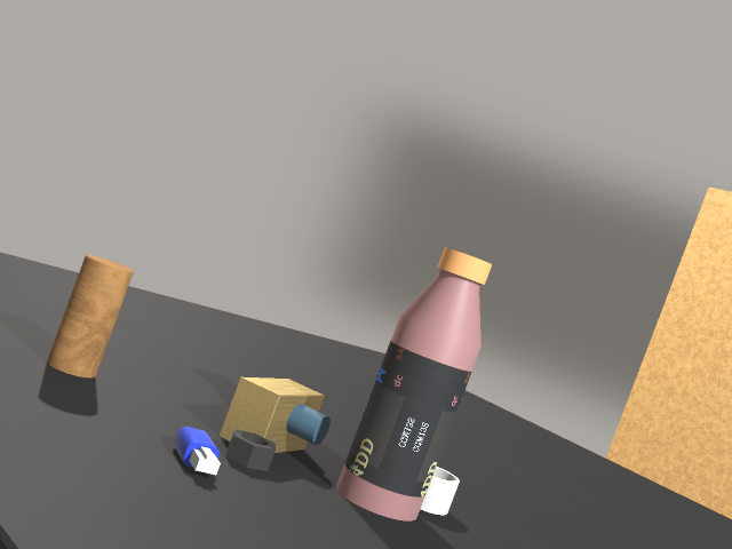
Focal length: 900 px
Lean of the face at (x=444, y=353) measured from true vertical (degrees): 0
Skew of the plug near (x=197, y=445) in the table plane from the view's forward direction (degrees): 25
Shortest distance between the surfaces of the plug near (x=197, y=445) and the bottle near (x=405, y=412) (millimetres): 85
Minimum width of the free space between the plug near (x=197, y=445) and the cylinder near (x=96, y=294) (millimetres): 108
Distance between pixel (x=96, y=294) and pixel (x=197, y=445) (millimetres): 148
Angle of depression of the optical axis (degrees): 1
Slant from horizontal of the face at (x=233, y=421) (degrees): 90
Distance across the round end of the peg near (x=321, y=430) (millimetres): 20
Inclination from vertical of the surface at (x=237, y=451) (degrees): 0
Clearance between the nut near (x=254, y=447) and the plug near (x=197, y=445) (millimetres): 17
